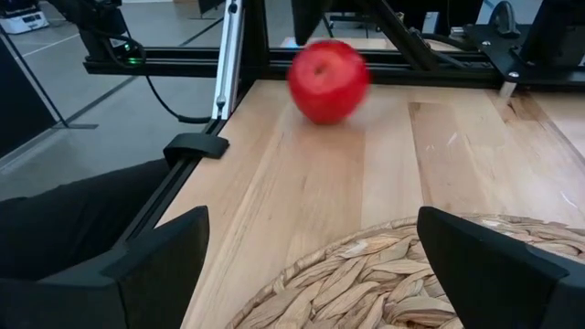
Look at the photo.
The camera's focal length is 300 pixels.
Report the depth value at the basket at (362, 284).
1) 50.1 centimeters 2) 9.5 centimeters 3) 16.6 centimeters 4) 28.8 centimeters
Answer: 3)
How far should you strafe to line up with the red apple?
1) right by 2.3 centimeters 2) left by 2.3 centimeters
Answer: 1)
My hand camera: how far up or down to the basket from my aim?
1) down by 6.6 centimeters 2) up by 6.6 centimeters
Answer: 1)
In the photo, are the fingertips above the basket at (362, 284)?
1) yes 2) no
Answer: 1)
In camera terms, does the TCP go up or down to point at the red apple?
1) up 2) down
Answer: 1)
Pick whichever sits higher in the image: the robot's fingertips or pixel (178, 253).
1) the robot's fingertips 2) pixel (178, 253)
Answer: 1)
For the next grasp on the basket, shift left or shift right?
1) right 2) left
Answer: 1)
